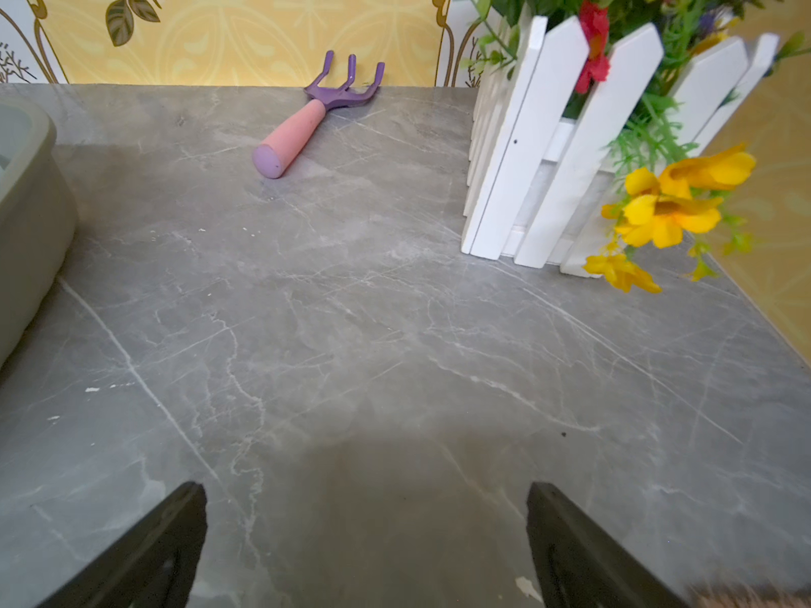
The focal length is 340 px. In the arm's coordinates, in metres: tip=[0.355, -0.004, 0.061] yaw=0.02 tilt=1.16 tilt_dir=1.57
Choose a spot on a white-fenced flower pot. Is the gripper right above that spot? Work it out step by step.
White-fenced flower pot: at (549, 158)
Spot straight below the gripper: (356, 536)
Offset right in the picture ≈ 0.098 m
Offset up in the picture ≈ 0.148 m
Picture right, in the arm's axes = (cos(yaw), sin(yaw)) = (cos(0.02), sin(0.02)) = (1.000, 0.020)
Picture up, in the arm's axes = (-sin(yaw), cos(yaw)) = (-0.020, 1.000)
Move = offset right × picture right + offset up × picture up = 0.098 × (1.000, 0.020) + 0.148 × (-0.020, 1.000) = (0.095, 0.150) m
Target = tip + move = (0.355, -0.004) + (0.095, 0.150) = (0.450, 0.146) m
Length of the move = √(0.095² + 0.150²) = 0.178 m
Lined up (within 0.02 m)? 0.178 ≥ 0.02, so no
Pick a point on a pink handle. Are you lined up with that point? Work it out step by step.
Pink handle: at (306, 126)
Spot straight below the gripper: (356, 536)
Offset right in the picture ≈ -0.048 m
Offset up in the picture ≈ 0.287 m
Picture right, in the arm's axes = (cos(yaw), sin(yaw)) = (cos(0.02), sin(0.02)) = (1.000, 0.020)
Picture up, in the arm's axes = (-sin(yaw), cos(yaw)) = (-0.020, 1.000)
Move = offset right × picture right + offset up × picture up = -0.048 × (1.000, 0.020) + 0.287 × (-0.020, 1.000) = (-0.054, 0.286) m
Target = tip + move = (0.355, -0.004) + (-0.054, 0.286) = (0.301, 0.282) m
Length of the move = √((-0.054)² + 0.286²) = 0.291 m
Lined up (within 0.02 m)? 0.291 ≥ 0.02, so no
